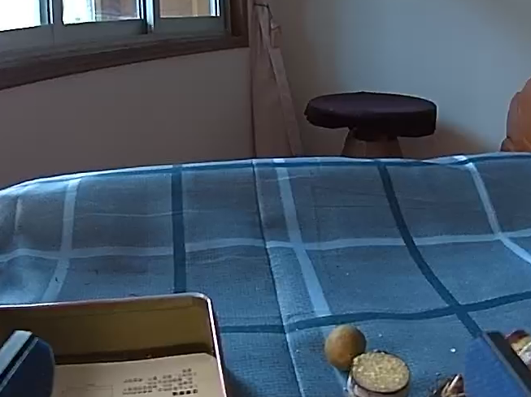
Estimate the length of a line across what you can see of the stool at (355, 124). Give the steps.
True size ≈ 55.0 cm
Opposite edges: (312, 124), (435, 124)
Size in pixels = 435 - 312 = 123 px
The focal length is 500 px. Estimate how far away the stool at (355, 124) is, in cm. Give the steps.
Distance = focal length * true size / size in pixels = 500 * 55.0 / 123 = 223.6 cm
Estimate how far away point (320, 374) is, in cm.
29.1
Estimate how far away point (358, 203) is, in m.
0.471
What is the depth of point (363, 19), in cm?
247.1
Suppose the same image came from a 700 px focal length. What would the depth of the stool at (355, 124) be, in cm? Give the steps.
Distance = focal length * true size / size in pixels = 700 * 55.0 / 123 = 313.0 cm
